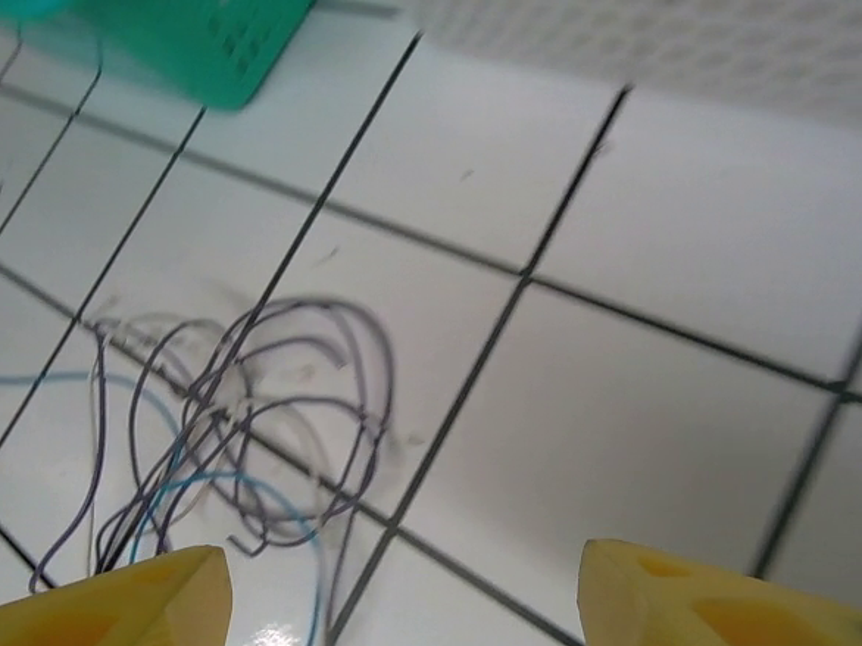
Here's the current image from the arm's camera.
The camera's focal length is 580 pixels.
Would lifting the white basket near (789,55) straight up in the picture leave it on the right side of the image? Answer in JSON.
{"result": "yes"}

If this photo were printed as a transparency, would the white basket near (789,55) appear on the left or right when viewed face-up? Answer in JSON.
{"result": "right"}

